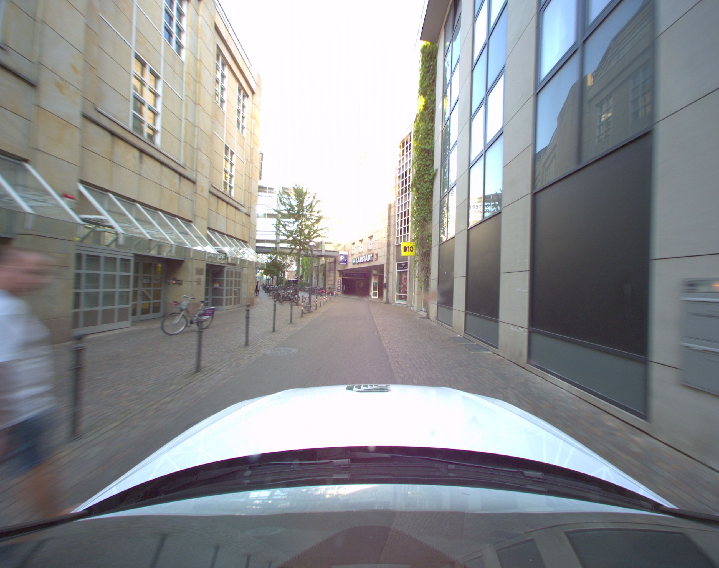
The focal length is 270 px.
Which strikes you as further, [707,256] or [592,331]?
[592,331]

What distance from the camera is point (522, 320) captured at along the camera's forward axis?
486 centimetres

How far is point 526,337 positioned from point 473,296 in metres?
2.41

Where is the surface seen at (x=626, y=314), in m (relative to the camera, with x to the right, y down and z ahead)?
(2.90, 0.35, 2.98)

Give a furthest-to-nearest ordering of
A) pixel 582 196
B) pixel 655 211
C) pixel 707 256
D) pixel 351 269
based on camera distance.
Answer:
pixel 351 269 → pixel 582 196 → pixel 655 211 → pixel 707 256

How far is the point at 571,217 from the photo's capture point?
12.5 feet

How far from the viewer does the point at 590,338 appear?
3.41 m

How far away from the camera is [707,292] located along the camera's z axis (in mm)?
2225

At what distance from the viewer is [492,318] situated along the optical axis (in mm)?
6109

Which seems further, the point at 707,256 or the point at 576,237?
the point at 576,237

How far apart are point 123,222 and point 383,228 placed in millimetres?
17633

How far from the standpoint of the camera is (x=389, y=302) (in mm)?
21570

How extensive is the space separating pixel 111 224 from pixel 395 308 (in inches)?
543

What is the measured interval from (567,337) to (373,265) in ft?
68.7

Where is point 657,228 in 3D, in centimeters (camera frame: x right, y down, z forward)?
(289, -52, 266)

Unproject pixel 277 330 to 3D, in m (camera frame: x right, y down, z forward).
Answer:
(-2.98, 1.63, 9.25)

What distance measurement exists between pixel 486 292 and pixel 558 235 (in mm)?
2562

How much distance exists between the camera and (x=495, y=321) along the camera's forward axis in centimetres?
600

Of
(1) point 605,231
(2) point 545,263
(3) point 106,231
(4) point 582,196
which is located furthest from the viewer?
(3) point 106,231

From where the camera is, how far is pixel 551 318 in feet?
13.8

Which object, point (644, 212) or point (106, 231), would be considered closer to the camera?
point (644, 212)

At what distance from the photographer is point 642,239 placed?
2.80 metres

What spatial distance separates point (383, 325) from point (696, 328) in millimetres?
8060
